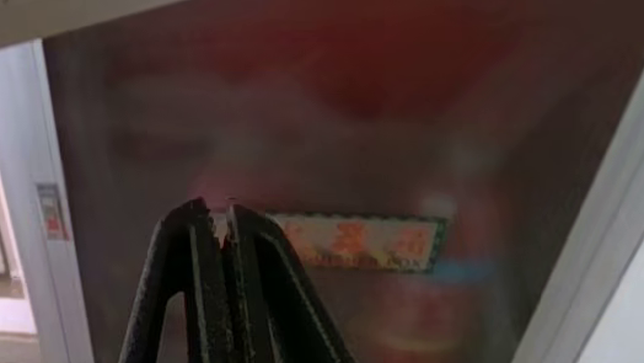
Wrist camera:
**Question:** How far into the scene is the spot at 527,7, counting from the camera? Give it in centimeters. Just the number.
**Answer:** 75.5

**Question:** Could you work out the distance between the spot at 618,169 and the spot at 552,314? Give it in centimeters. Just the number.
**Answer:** 21.4

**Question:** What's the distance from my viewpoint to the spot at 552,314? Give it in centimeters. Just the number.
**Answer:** 100.1

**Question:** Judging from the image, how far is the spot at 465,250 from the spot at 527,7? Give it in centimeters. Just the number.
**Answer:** 29.6

